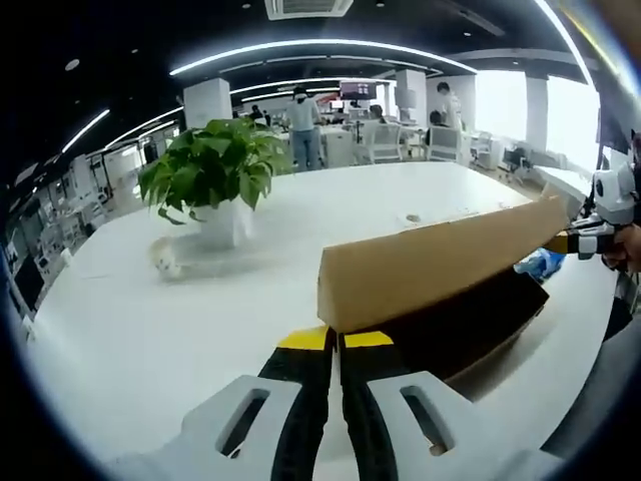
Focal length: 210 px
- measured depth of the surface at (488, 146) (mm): 3406
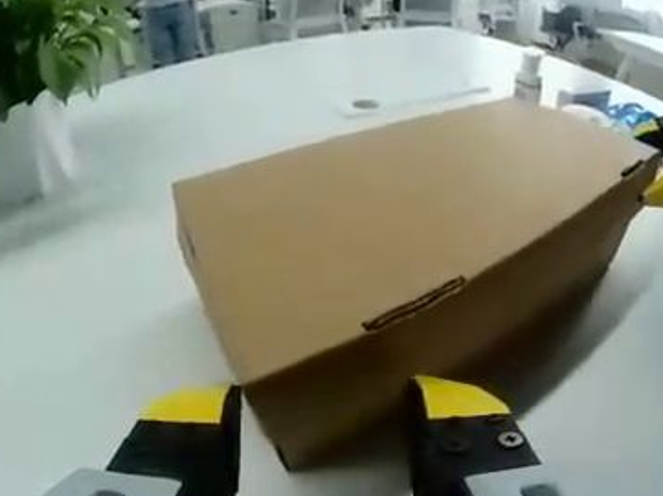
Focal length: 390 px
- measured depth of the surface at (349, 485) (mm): 169
